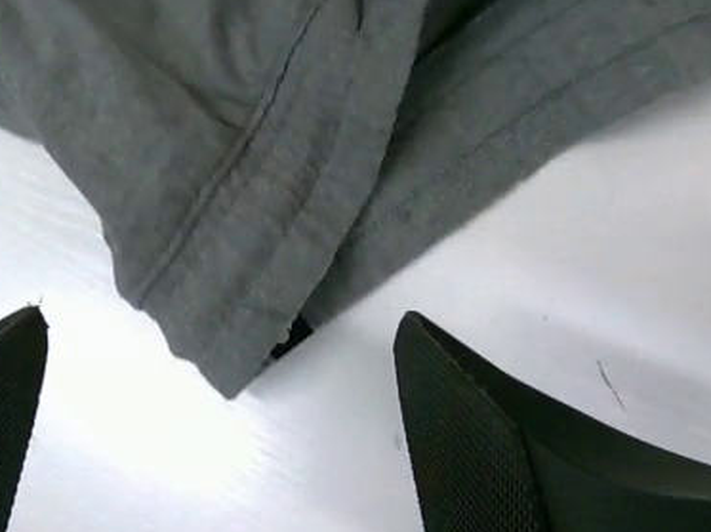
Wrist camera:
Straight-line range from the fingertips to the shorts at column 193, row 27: 15 centimeters.
